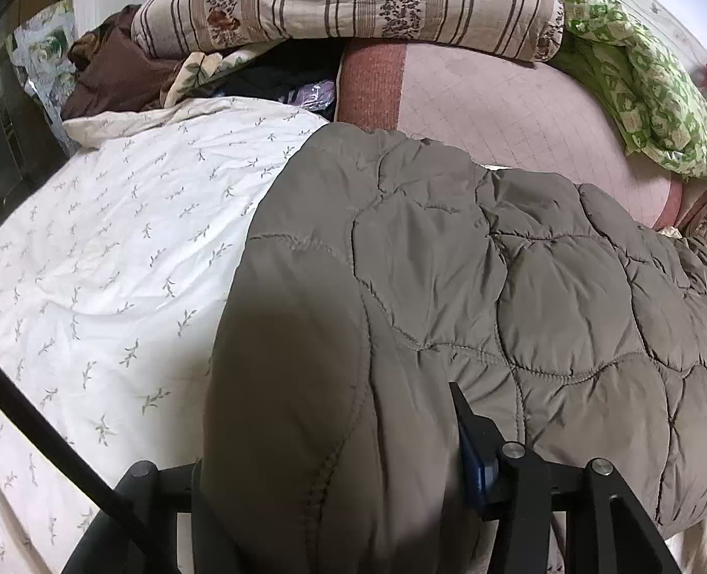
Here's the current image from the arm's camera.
The distance between the lens and point (x=164, y=156) is 15 inches.
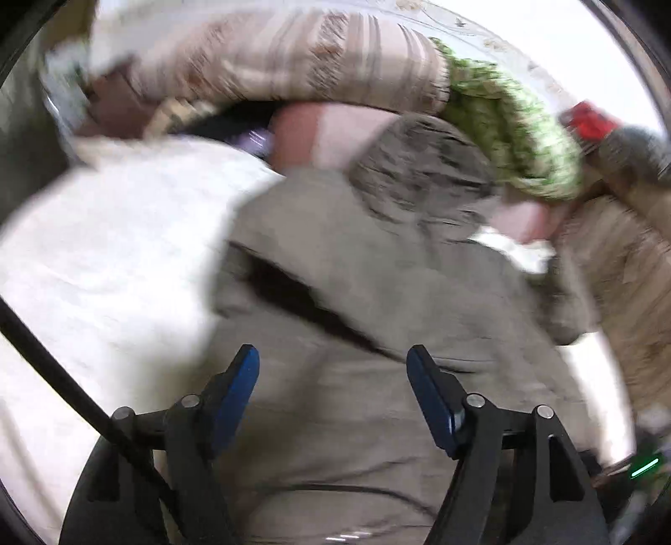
The distance between the lens and point (x=440, y=90) is 16 inches.
